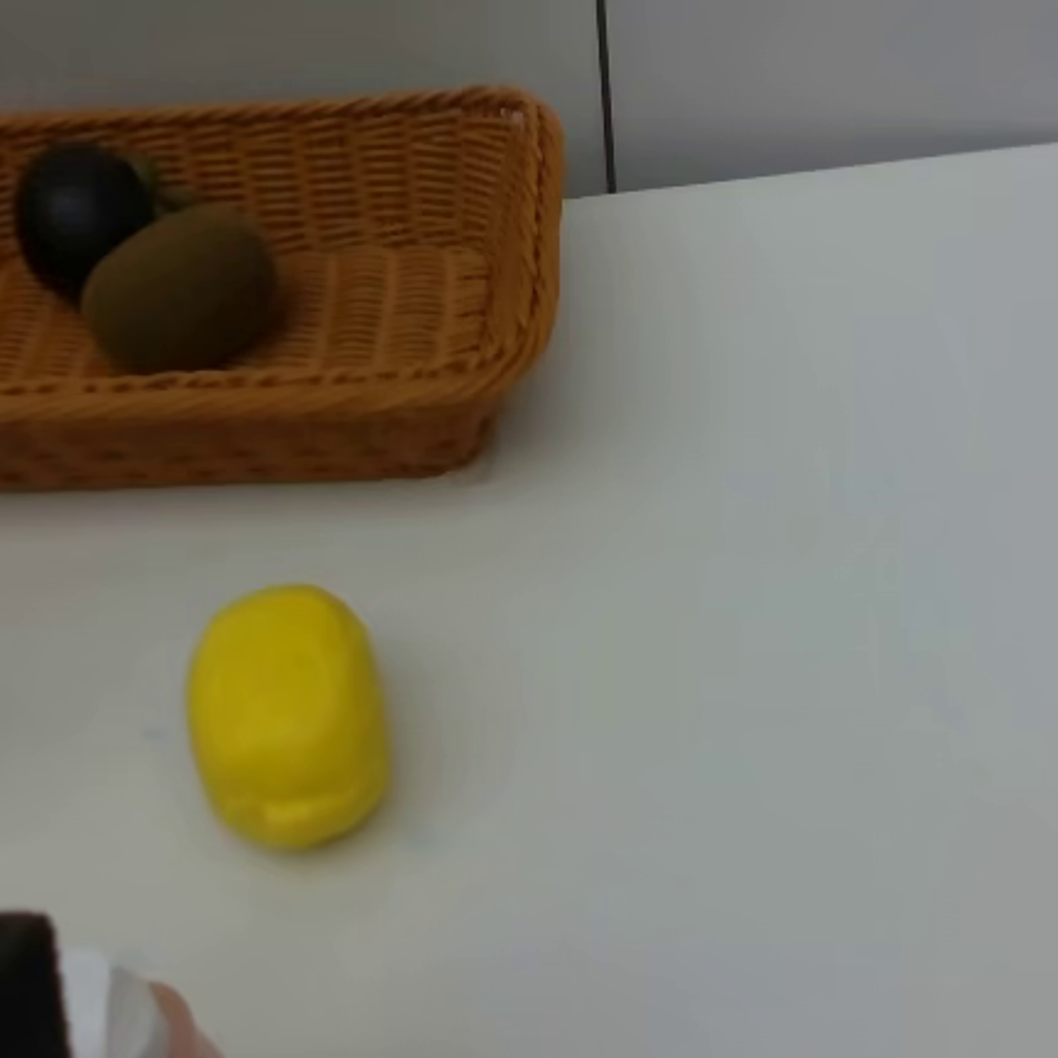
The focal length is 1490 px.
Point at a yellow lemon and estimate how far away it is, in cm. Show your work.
Pixel: (285, 718)
Edges: (268, 591), (304, 846)
Apparent size = √((304 - 268)² + (846 - 591)²) = 258 px
Physical size ≈ 7.5 cm
Distance from the camera = focal length × physical size / apparent size = 1490 × 7.5 / 258 = 43.3 cm
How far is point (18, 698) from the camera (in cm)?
49.5
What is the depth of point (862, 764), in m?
0.451
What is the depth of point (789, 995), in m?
0.404
